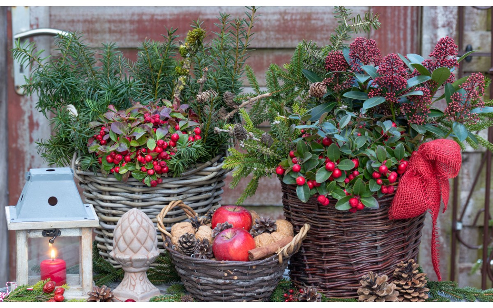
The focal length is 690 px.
- Find the depth of the woven basket with apples located at 229,253.
- approximately 116 centimeters
- Give me the depth of the red burlap bow.
- approximately 117 centimeters
- Say which is nearer to the lens: the spot at pixel 236,260 or the spot at pixel 173,106.
- the spot at pixel 236,260
- Find the depth of the wooden lantern.
- approximately 119 centimeters
